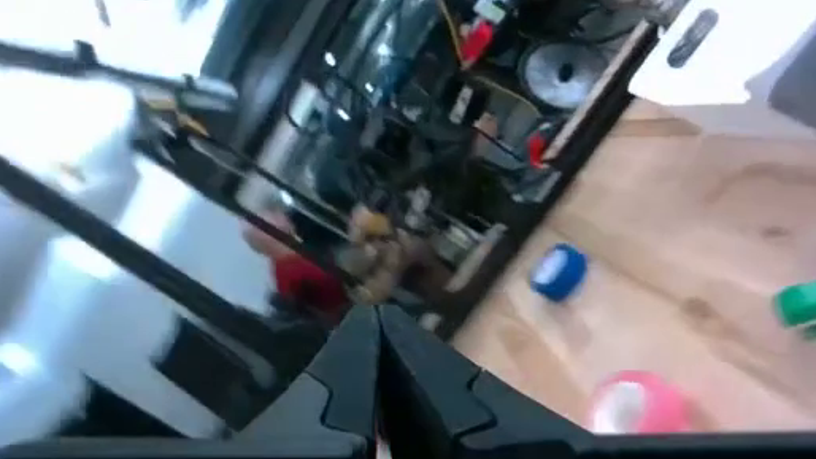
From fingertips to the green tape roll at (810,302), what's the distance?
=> 28.3 centimeters
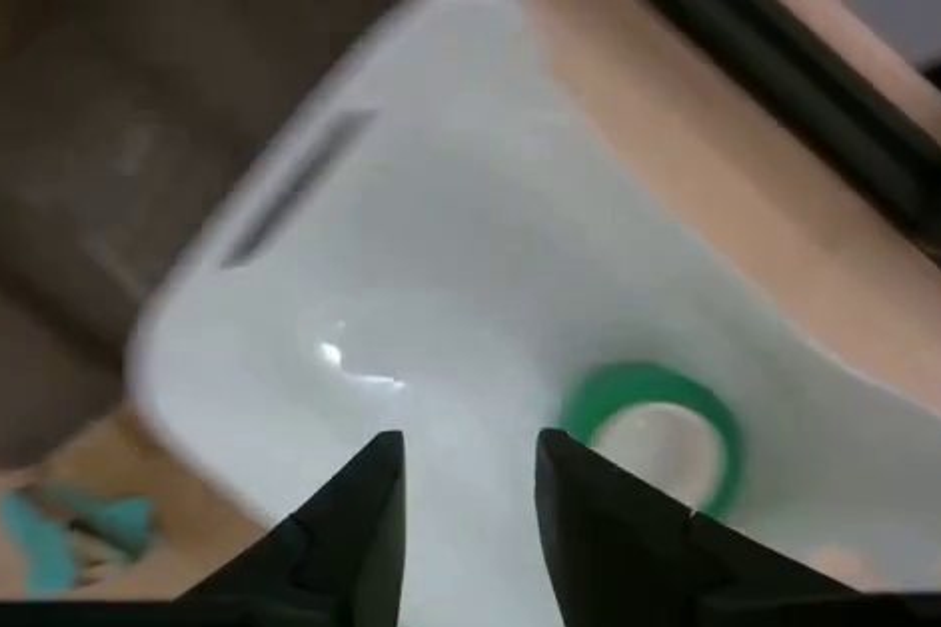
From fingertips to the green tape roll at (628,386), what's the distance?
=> 15.3 centimeters
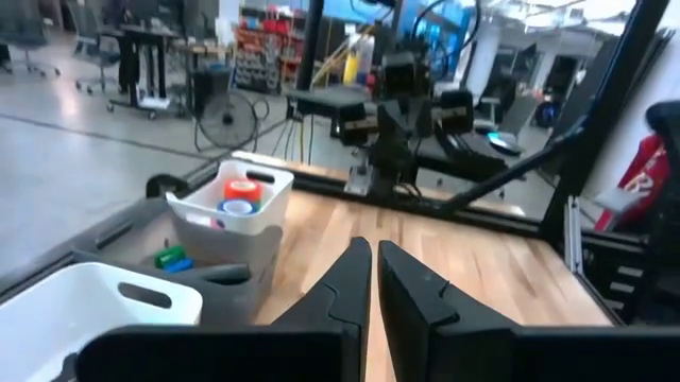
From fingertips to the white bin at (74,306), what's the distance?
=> 36.5 centimeters
